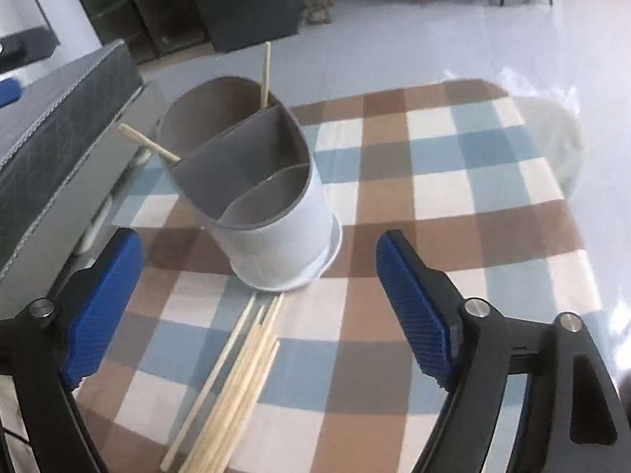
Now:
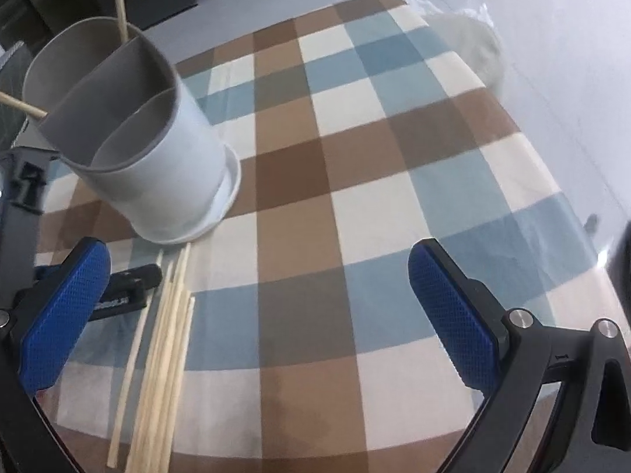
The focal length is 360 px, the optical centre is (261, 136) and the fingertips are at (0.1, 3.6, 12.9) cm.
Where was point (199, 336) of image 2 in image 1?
[277, 375]
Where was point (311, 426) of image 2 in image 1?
[353, 465]
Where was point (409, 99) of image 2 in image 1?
[497, 199]
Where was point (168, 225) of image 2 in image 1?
[269, 276]
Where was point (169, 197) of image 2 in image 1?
[279, 256]
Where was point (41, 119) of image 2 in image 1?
[173, 163]
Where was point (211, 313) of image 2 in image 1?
[293, 358]
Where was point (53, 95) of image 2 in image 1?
[186, 143]
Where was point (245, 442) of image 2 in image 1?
[295, 469]
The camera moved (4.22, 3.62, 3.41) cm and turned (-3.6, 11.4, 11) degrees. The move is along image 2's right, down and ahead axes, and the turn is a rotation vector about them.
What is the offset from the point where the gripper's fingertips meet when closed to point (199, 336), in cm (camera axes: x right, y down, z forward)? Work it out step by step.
Match in image 1: (277, 375)
Lens distortion: too large to triangulate
Depth by eye ≈ 22.4 cm
Right of the camera ≈ -4.4 cm
Down from the camera ≈ 14.1 cm
Offset = (right, down, depth) - fingertips = (-4.4, 14.1, 22.4) - (0.1, 3.6, 12.9) = (-4.5, 10.5, 9.5) cm
If I closed now, would that point be between the fingertips? no
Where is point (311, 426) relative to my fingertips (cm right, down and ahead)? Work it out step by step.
Match in image 1: (353, 465)
Lens distortion: too large to triangulate
Depth by eye ≈ 15.6 cm
Right of the camera ≈ 2.9 cm
Down from the camera ≈ 16.7 cm
Offset = (right, down, depth) - fingertips = (2.9, 16.7, 15.6) - (0.1, 3.6, 12.9) = (2.8, 13.1, 2.7) cm
If I closed now, would that point be between the fingertips? no
